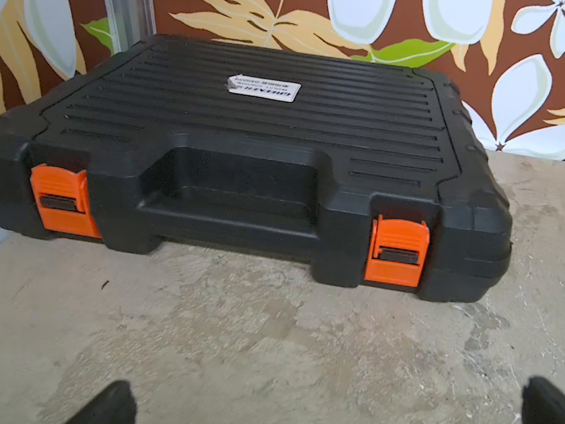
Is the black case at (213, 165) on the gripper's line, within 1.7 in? No
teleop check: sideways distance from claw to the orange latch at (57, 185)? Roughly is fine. 7 in to the left
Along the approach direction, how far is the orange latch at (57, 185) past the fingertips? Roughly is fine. 6 in
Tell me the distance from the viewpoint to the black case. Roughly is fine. 11 in
